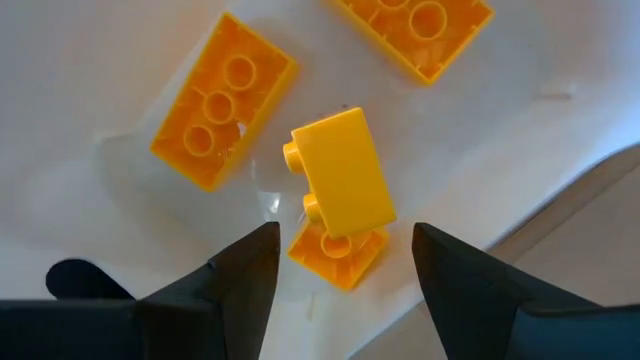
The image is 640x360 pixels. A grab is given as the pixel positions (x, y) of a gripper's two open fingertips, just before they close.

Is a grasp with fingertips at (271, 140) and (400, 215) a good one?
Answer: Yes

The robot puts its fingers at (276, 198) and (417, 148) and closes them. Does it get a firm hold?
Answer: Yes

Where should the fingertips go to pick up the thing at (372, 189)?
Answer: [[282, 186], [403, 142]]

